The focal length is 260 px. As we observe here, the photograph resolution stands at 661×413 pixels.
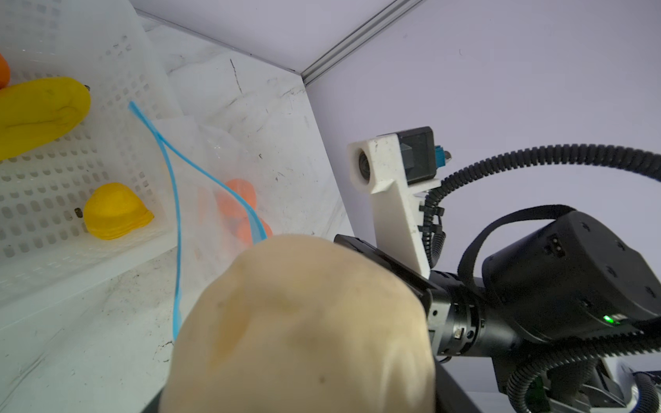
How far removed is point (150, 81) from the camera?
0.882 ft

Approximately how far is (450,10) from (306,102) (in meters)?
0.40

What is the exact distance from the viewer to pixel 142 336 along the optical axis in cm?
28.5

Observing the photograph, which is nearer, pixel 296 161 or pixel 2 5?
pixel 2 5

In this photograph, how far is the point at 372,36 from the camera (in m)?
0.72

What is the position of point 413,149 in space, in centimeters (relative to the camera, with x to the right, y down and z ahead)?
(5.0, -3.2, 16.3)

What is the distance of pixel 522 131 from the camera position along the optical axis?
24.50 inches

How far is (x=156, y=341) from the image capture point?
29.5 centimetres

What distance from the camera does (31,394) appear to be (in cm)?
20.8

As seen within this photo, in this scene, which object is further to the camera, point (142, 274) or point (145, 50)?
point (142, 274)

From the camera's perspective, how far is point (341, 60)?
0.77m

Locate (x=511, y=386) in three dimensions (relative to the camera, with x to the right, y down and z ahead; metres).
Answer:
(0.127, 0.119, 0.196)

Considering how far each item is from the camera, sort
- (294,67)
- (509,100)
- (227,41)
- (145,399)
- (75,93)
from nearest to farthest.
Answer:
(75,93)
(145,399)
(227,41)
(509,100)
(294,67)

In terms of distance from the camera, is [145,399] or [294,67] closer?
[145,399]

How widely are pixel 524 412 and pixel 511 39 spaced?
675mm

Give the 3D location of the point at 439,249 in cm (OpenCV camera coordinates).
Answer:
(7.8, 2.9, 19.8)

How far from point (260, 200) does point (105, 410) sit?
335 mm

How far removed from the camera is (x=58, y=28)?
25.2 centimetres

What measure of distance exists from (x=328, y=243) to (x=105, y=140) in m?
0.36

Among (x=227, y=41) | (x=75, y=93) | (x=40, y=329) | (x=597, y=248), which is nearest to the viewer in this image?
(x=597, y=248)

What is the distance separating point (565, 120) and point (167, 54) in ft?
2.55

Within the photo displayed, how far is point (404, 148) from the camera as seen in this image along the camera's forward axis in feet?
0.53

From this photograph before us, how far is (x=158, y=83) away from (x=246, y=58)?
1.173ft
